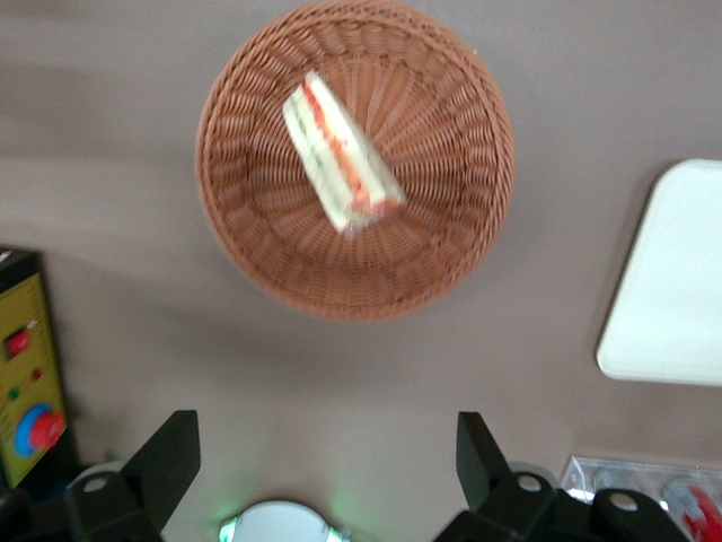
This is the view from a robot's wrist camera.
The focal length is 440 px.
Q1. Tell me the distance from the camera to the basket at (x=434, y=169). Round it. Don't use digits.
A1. Forty-four centimetres.

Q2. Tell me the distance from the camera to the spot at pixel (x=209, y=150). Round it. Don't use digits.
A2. Forty centimetres.

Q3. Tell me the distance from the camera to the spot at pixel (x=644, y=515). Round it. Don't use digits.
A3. Nine centimetres.

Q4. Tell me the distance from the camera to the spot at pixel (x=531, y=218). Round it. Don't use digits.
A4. Forty-seven centimetres.

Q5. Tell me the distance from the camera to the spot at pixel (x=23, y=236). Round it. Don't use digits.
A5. Forty-nine centimetres.

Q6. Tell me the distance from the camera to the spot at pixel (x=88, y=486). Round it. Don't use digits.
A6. Ten centimetres.

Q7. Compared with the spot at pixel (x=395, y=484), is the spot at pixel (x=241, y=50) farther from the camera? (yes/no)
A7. No.

